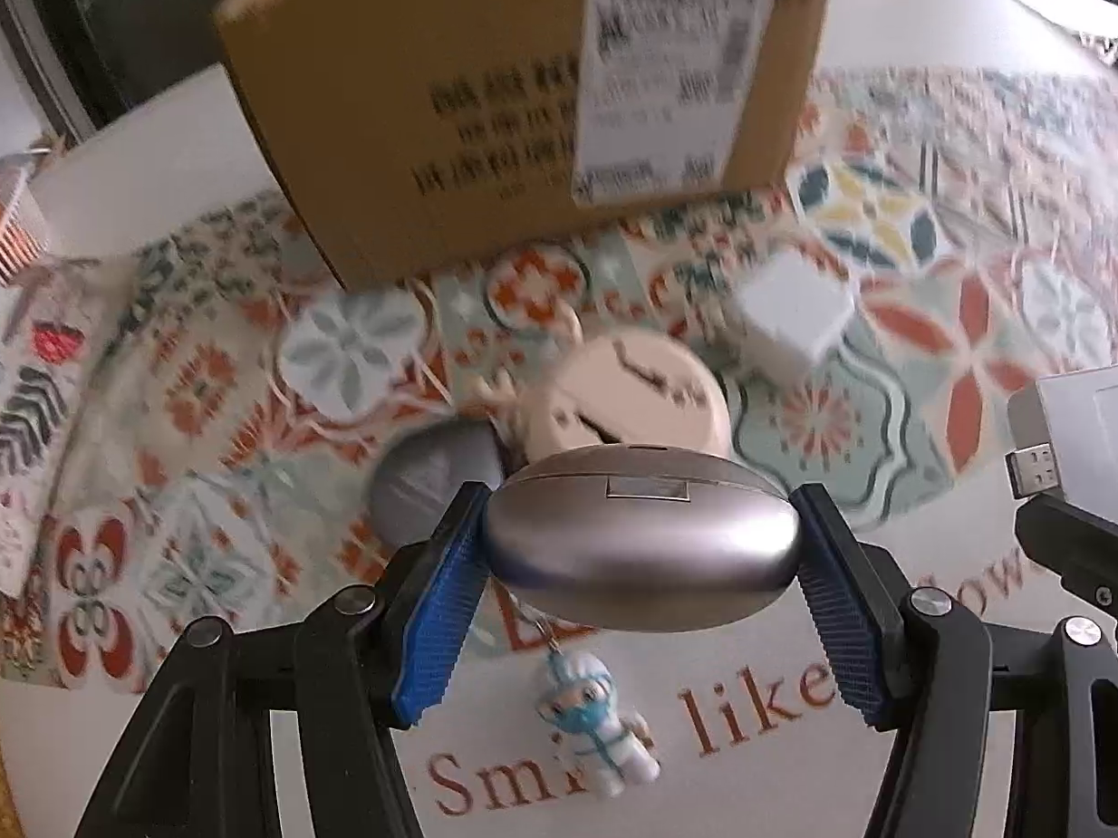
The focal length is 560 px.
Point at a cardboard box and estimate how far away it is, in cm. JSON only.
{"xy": [409, 52], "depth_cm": 15.6}
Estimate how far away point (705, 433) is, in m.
0.185
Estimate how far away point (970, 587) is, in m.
0.183
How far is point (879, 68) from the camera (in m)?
0.380
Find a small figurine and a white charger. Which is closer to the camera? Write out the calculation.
Small figurine: pixel (600, 744), depth ≈ 14.1 cm
White charger: pixel (795, 311), depth ≈ 21.4 cm
Compare the depths: 14.1 < 21.4
Answer: small figurine
